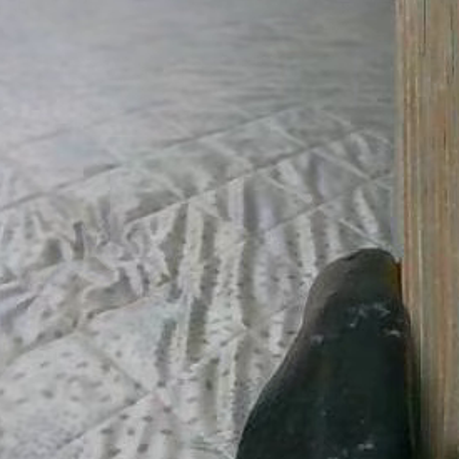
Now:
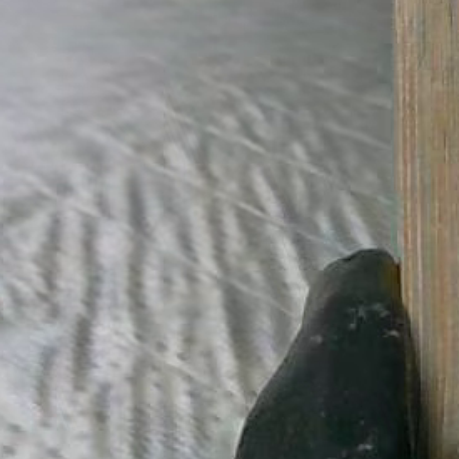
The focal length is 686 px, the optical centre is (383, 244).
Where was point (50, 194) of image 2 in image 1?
[178, 193]
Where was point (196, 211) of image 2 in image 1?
[302, 222]
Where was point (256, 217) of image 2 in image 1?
[355, 233]
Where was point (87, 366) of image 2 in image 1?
[200, 341]
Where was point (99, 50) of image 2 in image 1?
[228, 76]
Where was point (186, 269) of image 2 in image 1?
[290, 271]
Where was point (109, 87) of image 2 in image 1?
[234, 108]
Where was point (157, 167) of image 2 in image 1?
[271, 181]
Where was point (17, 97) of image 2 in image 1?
[156, 109]
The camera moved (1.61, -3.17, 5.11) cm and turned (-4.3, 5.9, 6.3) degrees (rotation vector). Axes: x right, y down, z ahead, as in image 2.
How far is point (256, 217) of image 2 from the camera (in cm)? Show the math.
Match in image 1: (355, 233)
Lens distortion: small
Without the rotation = (355, 233) rotated by (4.3, -5.9, -6.3) degrees = (280, 188)
Shift in y = 188 − 217 = -29 px
Pixels from centre = 188 − 244 = -56 px
Depth = (focal length × move down − pixels from centre × move ahead) ÷ shift = (686 × (-3.17) − (-56) × 5.11) ÷ (-29) = (-2174.62 − (-286.16)) ÷ (-29) = -1888.46 ÷ (-29) = 65.1 cm
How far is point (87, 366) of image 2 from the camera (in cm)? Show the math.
Match in image 1: (200, 341)
Lens distortion: small
Without the rotation = (200, 341) rotated by (4.3, -5.9, -6.3) degrees = (133, 315)
Shift in y = 315 − 366 = -51 px
Pixels from centre = 315 − 244 = 71 px
Depth = (focal length × move down − pixels from centre × move ahead) ÷ shift = (686 × (-3.17) − 71 × 5.11) ÷ (-51) = (-2174.62 − 362.81) ÷ (-51) = -2537.43 ÷ (-51) = 49.8 cm
